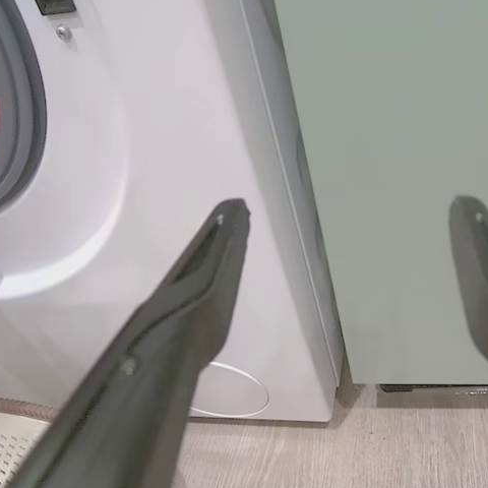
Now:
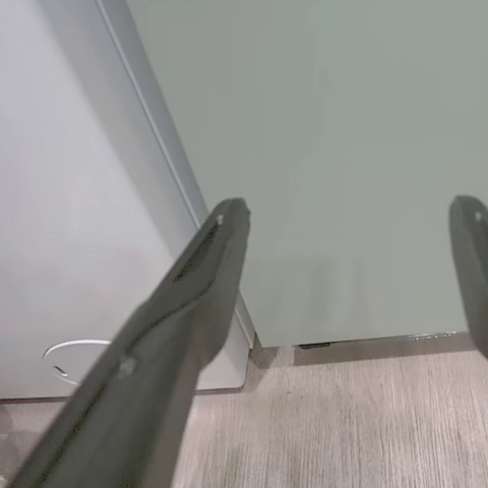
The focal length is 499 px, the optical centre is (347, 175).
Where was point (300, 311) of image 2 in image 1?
[392, 349]
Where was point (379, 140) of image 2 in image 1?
[481, 192]
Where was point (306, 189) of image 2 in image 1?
[411, 233]
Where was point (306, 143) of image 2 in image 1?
[416, 192]
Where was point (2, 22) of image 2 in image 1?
[194, 85]
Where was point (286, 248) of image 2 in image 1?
[386, 286]
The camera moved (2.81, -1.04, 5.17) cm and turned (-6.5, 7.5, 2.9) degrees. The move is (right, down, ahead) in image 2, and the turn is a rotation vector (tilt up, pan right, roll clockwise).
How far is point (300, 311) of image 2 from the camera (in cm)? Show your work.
Same point in image 1: (392, 349)
Lens distortion: small
Without the rotation = (392, 349) rotated by (6.5, -7.5, -2.9) degrees = (333, 286)
Shift in x = 333 - 300 = 33 px
Pixels from centre = 333 - 347 = -14 px
Depth = (focal length · move right - pixels from centre · move ahead) / shift = (499 · 2.81 - (-14) · 5.17) / 33 = (1402.19 - (-72.38)) / 33 = 1474.57 / 33 = 44.7 cm
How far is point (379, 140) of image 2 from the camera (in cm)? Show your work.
Same point in image 1: (481, 192)
Lens distortion: small
Without the rotation = (481, 192) rotated by (6.5, -7.5, -2.9) degrees = (413, 131)
Shift in x = 413 - 379 = 34 px
Pixels from centre = 413 - 347 = 66 px
Depth = (focal length · move right - pixels from centre · move ahead) / shift = (499 · 2.81 - 66 · 5.17) / 34 = (1402.19 - 341.22) / 34 = 1060.97 / 34 = 31.2 cm
